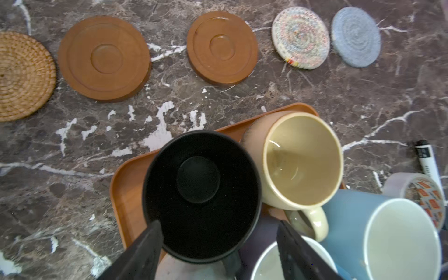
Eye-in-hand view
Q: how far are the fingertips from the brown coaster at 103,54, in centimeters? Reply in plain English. Straight-line range from the fingertips to the brown coaster at 103,54: 25 cm.
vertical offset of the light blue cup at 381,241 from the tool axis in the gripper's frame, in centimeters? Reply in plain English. The up/down move of the end effector in its own frame that lines it up with the light blue cup at 381,241 is 9 cm down.
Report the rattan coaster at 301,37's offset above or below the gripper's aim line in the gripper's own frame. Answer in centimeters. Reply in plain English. The up/down move of the end effector in its own frame that lines it up with the rattan coaster at 301,37 is 11 cm up.
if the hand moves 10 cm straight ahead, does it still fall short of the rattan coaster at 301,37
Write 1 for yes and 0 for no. 1
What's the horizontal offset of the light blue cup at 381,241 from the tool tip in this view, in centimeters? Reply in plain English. The left/right displacement of the light blue cup at 381,241 relative to the tool tip is 19 cm right.
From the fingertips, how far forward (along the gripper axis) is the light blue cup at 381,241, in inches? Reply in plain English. Counting only the direction the gripper points, the light blue cup at 381,241 is ahead of the jaw tips by 2 in.
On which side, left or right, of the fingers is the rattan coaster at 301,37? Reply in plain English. In this image, the rattan coaster at 301,37 sits on the gripper's right.
